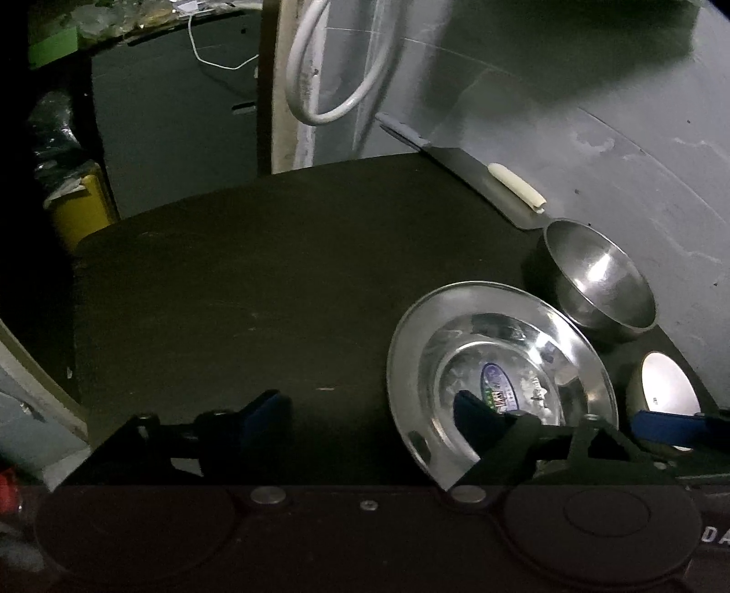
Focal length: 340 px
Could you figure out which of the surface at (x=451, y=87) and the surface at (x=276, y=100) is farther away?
surface at (x=276, y=100)
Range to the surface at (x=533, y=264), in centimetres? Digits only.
29.3
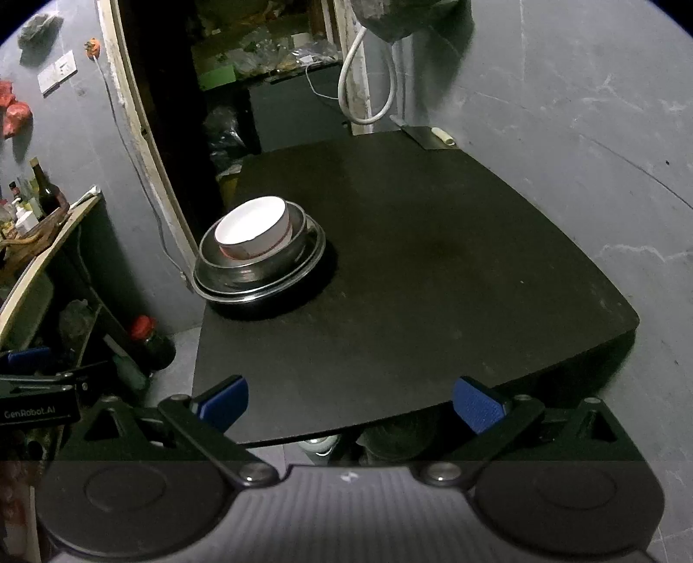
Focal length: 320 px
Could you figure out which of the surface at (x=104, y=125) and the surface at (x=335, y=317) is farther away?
surface at (x=104, y=125)
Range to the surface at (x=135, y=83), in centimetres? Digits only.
68.7
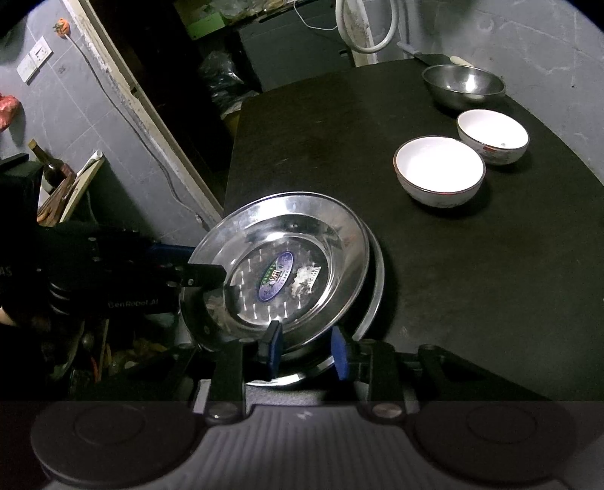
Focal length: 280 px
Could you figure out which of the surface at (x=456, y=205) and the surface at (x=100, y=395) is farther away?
surface at (x=456, y=205)
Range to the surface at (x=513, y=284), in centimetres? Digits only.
17.8
